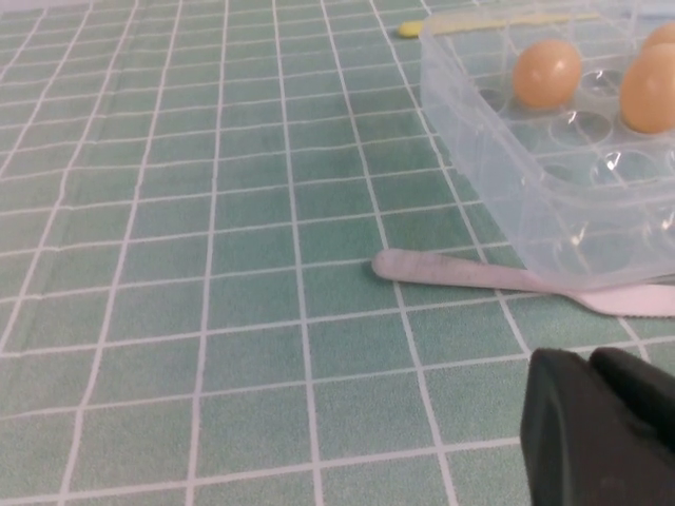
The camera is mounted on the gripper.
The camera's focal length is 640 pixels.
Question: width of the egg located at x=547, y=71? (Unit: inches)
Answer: The span of the egg located at x=547, y=71 from edge to edge is 1.7 in.

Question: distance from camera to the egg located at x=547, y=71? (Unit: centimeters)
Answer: The camera is separated from the egg located at x=547, y=71 by 41.8 cm.

